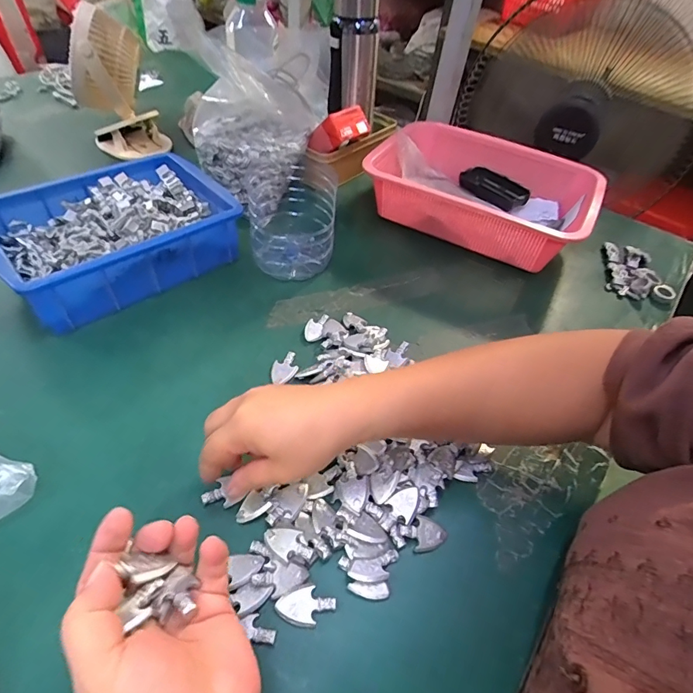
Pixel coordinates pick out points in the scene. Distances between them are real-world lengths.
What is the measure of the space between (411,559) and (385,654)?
6.2 centimetres

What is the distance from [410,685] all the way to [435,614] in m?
0.045

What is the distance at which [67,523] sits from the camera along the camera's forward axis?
31.6 centimetres

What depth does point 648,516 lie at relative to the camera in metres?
0.233

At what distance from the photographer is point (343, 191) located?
667mm

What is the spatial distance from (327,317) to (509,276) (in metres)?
0.265

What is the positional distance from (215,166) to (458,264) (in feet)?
1.163

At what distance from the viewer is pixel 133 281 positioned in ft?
1.494

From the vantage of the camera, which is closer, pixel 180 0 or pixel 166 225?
pixel 166 225

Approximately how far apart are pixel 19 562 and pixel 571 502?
42.7cm

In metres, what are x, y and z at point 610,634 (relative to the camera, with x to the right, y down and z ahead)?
(0.130, 0.142, 0.207)

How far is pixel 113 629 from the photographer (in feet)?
0.610

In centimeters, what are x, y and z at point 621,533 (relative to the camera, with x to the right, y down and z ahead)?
(15.7, 10.7, 24.1)

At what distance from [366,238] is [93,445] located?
1.397 feet

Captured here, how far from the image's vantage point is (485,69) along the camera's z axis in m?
1.521

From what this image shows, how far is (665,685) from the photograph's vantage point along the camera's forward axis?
18.1 centimetres

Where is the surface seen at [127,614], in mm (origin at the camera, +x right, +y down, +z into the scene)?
(-111, 135, 212)

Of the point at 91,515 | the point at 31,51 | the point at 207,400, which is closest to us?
the point at 91,515

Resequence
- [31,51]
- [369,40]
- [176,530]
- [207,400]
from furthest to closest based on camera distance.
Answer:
[31,51] > [369,40] > [207,400] > [176,530]

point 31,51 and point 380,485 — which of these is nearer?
point 380,485

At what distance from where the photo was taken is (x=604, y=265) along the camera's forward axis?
60.4cm

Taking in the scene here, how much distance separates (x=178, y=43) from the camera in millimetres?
1851

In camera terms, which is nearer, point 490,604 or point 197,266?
point 490,604
